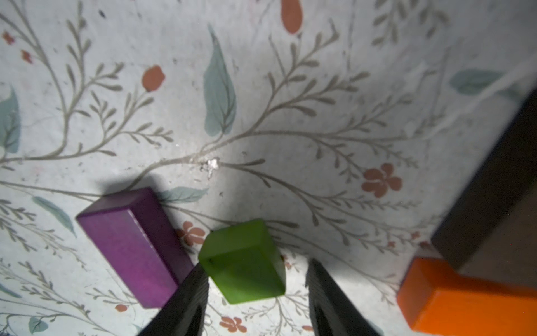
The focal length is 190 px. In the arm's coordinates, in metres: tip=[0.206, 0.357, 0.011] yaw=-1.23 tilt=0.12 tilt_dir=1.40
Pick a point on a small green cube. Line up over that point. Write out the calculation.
Small green cube: pixel (243, 260)
Where the gripper would land: (261, 272)
Gap right in the picture: about -0.007 m
Gap up in the picture: about 0.018 m
Picture right, in the arm's axes = (cos(yaw), sin(yaw)) = (cos(-1.23), sin(-1.23)) = (0.334, -0.942)
Picture up, in the arm's axes = (-sin(yaw), cos(yaw)) = (0.942, 0.334)
Move = gap right * picture right + gap up * picture up = -0.007 * (0.334, -0.942) + 0.018 * (0.942, 0.334) = (0.015, 0.013) m
Goal = tip + move = (0.206, 0.357) + (0.015, 0.013) = (0.221, 0.370) m
Distance to move = sqrt(0.015^2 + 0.013^2) = 0.01985 m
Already lined up (within 0.02 m)? 0.01985 < 0.02, so yes
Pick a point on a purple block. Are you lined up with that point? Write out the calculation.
Purple block: pixel (131, 247)
Where the gripper would land: (261, 272)
Gap right in the picture: about -0.055 m
Gap up in the picture: about 0.022 m
Picture right, in the arm's axes = (cos(yaw), sin(yaw)) = (cos(-1.23), sin(-1.23)) = (0.334, -0.942)
Picture up, in the arm's axes = (-sin(yaw), cos(yaw)) = (0.942, 0.334)
Move = gap right * picture right + gap up * picture up = -0.055 * (0.334, -0.942) + 0.022 * (0.942, 0.334) = (0.002, 0.059) m
Goal = tip + move = (0.206, 0.357) + (0.002, 0.059) = (0.208, 0.416) m
Distance to move = sqrt(0.002^2 + 0.059^2) = 0.059 m
Lined up (within 0.02 m)? 0.059 >= 0.02, so no
